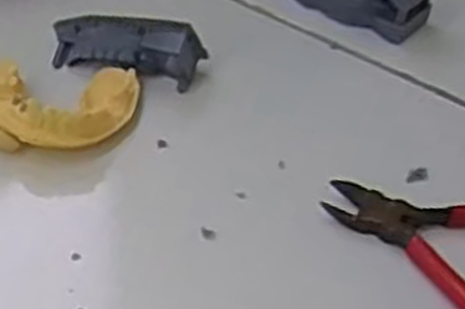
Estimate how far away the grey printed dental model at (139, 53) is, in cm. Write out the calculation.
Edges: (53, 28), (208, 56)
Real size ≈ 8.0 cm
Apparent size = √((208 - 53)² + (56 - 28)²) = 158 px
Focal length ≈ 880 px
Depth = focal length × real size / apparent size = 880 × 8.0 / 158 = 44.6 cm
